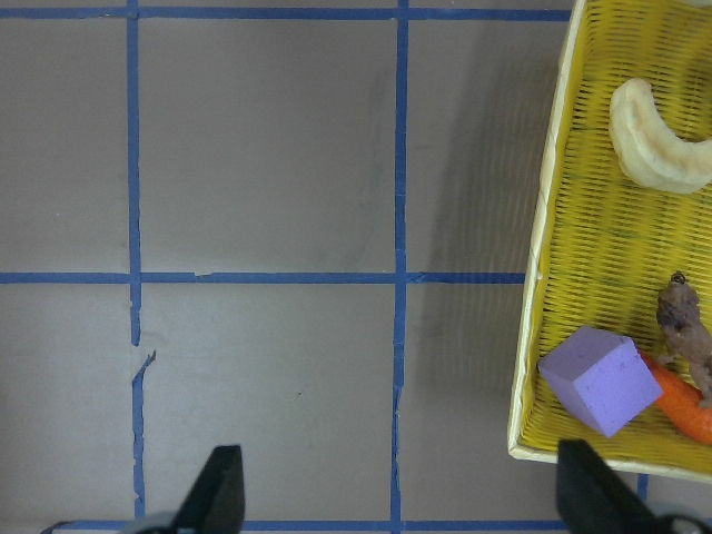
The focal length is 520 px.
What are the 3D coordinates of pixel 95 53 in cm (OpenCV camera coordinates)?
(-23.4, -19.2, 45.9)

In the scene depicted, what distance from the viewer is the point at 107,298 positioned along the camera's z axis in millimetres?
475

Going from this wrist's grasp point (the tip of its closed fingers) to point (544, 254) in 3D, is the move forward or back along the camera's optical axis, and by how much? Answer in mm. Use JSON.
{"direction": "forward", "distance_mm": 266}

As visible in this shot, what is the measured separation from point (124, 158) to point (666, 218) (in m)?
0.493

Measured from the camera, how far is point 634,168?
1.396 feet

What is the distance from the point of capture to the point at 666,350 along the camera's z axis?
467 millimetres

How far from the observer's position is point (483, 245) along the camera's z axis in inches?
18.67

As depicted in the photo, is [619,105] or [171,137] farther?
[171,137]

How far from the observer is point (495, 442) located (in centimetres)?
48.7

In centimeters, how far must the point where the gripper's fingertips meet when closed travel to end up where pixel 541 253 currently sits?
28.2

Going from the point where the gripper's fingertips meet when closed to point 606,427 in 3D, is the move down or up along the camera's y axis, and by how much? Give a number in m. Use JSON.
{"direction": "down", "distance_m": 0.068}

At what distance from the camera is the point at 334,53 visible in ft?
1.511

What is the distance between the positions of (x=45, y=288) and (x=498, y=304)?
0.419 metres

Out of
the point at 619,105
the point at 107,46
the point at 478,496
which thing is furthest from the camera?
the point at 478,496

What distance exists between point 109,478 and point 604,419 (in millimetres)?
445

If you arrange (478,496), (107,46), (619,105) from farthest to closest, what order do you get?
(478,496), (107,46), (619,105)

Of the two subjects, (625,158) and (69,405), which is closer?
(625,158)

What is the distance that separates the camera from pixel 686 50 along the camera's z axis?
437 millimetres

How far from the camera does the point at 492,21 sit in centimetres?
46.0

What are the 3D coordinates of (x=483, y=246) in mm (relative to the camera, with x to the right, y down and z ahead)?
(115, -21, 474)

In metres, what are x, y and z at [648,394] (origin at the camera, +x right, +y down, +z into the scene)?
(0.232, 0.100, 0.412)

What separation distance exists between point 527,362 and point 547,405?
8.1 centimetres

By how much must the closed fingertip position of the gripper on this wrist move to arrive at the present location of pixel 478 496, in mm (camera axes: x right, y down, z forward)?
(103, 159, 330)

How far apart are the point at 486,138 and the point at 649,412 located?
0.292 meters

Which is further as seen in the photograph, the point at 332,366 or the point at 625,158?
the point at 332,366

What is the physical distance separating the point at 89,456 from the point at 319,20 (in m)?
0.455

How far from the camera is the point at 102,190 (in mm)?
468
